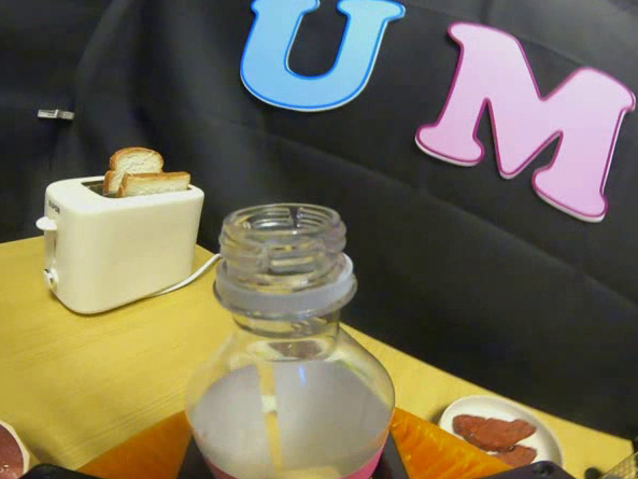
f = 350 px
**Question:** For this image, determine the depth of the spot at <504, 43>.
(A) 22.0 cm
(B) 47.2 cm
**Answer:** (B)

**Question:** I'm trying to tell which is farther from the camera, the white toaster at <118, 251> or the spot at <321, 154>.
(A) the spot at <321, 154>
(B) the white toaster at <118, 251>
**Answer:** (A)

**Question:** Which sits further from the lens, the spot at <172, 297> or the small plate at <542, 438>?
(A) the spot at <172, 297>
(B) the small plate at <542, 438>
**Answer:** (A)

